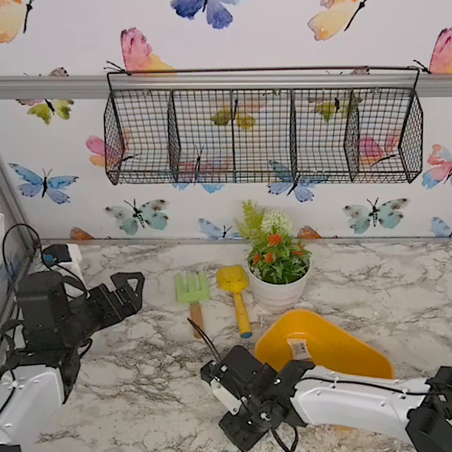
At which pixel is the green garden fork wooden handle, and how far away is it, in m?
(189, 291), 1.137 m
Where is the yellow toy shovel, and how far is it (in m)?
(234, 278), 1.136 m
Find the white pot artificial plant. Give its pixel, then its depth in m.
(278, 263), 0.986 m
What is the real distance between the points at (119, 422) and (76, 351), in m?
0.300
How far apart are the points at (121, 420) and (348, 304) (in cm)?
52.0
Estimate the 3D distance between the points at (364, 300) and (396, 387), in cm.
57.4
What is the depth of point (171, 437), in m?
0.932
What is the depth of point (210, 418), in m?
0.954
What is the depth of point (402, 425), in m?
0.542
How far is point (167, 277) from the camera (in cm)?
117.3
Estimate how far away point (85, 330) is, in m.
0.756
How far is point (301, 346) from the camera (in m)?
1.034
